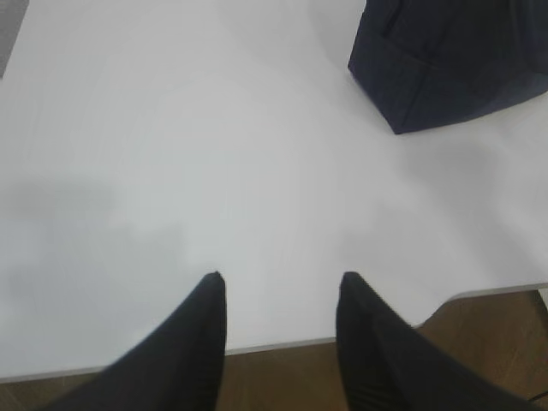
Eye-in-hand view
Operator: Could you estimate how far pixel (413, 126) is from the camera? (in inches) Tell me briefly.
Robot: Looking through the camera, pixel (413, 126) is about 15.5 inches away.
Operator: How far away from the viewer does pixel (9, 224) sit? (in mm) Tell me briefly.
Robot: In camera coordinates, pixel (9, 224) has a depth of 341 millimeters.
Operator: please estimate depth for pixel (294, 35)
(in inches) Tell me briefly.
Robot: The estimated depth of pixel (294, 35) from the camera is 19.0 inches.
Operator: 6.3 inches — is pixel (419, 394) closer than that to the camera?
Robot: yes
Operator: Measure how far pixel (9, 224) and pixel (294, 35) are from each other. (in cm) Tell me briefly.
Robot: The 3D distance between pixel (9, 224) and pixel (294, 35) comes to 34.2 centimeters.
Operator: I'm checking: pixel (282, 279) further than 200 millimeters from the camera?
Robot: yes
